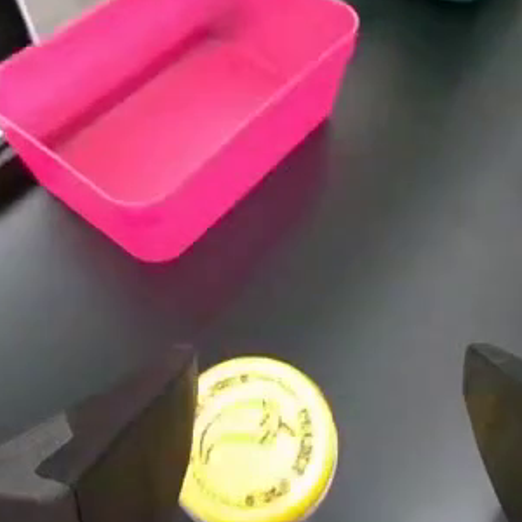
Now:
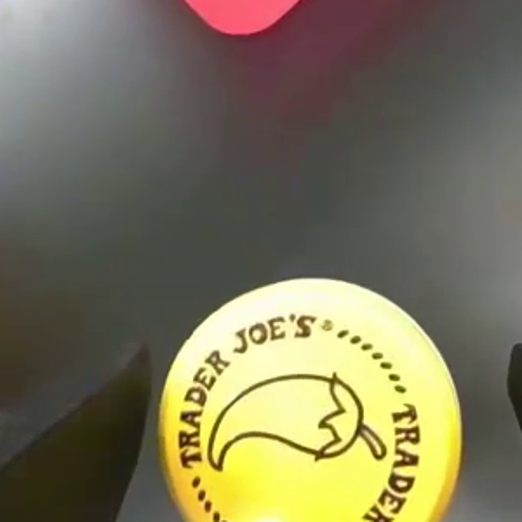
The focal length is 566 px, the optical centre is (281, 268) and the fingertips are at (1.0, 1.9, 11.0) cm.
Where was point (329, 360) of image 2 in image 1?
[260, 392]
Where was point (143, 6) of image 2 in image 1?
[80, 252]
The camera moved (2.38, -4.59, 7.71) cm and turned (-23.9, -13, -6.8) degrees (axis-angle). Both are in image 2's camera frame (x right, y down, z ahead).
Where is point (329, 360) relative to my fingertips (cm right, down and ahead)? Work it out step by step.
Match in image 1: (260, 392)
Lens distortion: small
Corrected for the turn = (260, 392) rotated by (23.9, 13, 6.8) degrees = (391, 156)
Shift in y = 156 − 360 = -204 px
Pixels from centre = 156 − 268 = -112 px
Depth = (focal length × move down − pixels from centre × move ahead) / shift = (566 × (-4.59) − (-112) × 7.71) / (-204) = (-2597.94 − (-863.52)) / (-204) = -1734.42 / (-204) = 8.5 cm
Right of the camera = (x − centre x) × depth / focal length = (329 − 281) × 8.5 / 566 = 0.7 cm
Down from the camera = (y − centre y) × depth / focal length = (360 − 268) × 8.5 / 566 = 1.4 cm
From the fingertips = (right, down, depth) − fingertips = (0.7, 1.4, 8.5) − (1.0, 1.9, 11.0) = (-0.3, -0.5, -2.5) cm
Is that point where the fingertips would close? maybe
